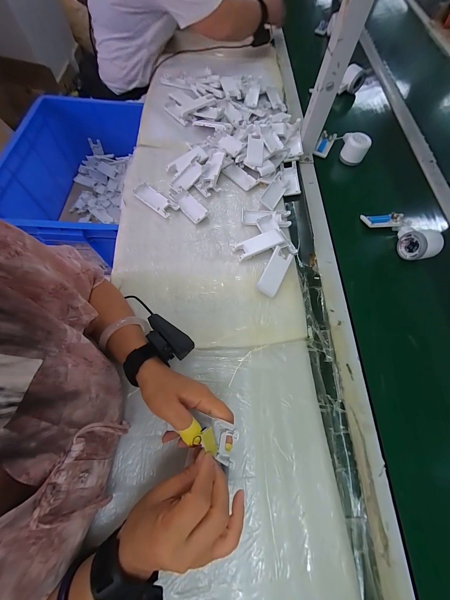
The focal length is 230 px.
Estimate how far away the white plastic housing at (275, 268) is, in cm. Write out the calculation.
Edge pixels: (285, 247), (262, 293)
Physical size ≈ 9.7 cm
Size in the image = √((285 − 262)² + (293 − 247)²) = 51 px
Depth = focal length × physical size ÷ size in the image = 230 × 9.7 ÷ 51 = 43.7 cm
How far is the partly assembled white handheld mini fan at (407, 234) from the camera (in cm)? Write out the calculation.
Edge pixels: (359, 215), (439, 253)
Physical size ≈ 19.0 cm
Size in the image = √((439 − 359)² + (253 − 215)²) = 89 px
Depth = focal length × physical size ÷ size in the image = 230 × 19.0 ÷ 89 = 49.1 cm
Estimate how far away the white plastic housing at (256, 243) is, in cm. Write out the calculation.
Edge pixels: (233, 251), (281, 232)
Physical size ≈ 10.3 cm
Size in the image = √((281 − 233)² + (251 − 232)²) = 52 px
Depth = focal length × physical size ÷ size in the image = 230 × 10.3 ÷ 52 = 45.6 cm
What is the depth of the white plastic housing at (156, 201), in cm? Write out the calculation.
Edge pixels: (138, 185), (176, 210)
Physical size ≈ 9.8 cm
Size in the image = √((176 − 138)² + (210 − 185)²) = 45 px
Depth = focal length × physical size ÷ size in the image = 230 × 9.8 ÷ 45 = 50.1 cm
